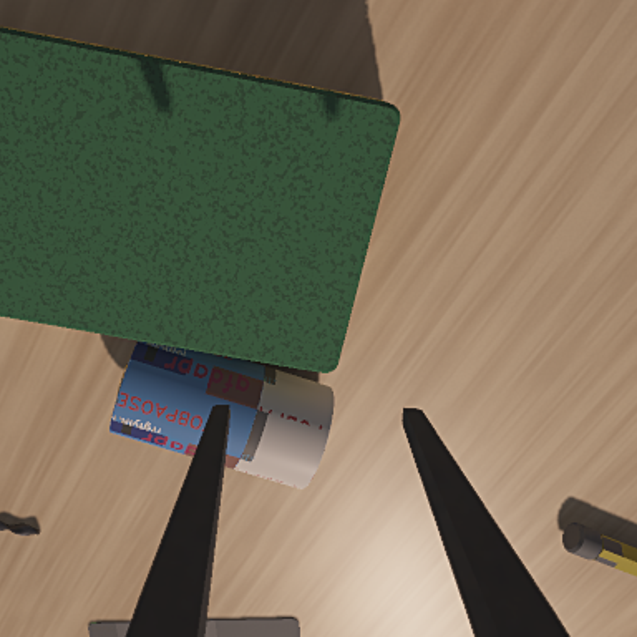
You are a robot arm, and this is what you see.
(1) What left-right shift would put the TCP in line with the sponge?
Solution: 4.1 centimetres to the left
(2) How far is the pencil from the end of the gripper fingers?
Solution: about 15.9 centimetres
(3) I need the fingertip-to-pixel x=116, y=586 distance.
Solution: about 15.8 centimetres
